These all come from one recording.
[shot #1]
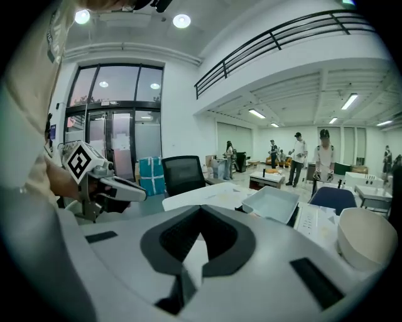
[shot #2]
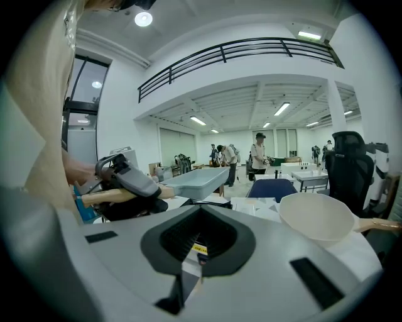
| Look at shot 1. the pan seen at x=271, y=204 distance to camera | 1.0 ft |
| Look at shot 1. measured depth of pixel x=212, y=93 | 7.8 ft |
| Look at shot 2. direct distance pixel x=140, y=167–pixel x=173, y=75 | 10.3 ft |
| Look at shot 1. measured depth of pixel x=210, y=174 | 12.5 ft |
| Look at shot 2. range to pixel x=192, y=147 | 20.2 ft |
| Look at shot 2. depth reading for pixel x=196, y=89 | 5.7 ft |
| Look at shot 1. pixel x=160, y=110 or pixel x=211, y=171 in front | pixel x=160, y=110 |
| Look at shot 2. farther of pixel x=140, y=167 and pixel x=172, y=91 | pixel x=140, y=167 |
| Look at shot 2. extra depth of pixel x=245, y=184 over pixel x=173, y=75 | 3.7 ft |
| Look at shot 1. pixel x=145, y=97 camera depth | 8.9 ft |
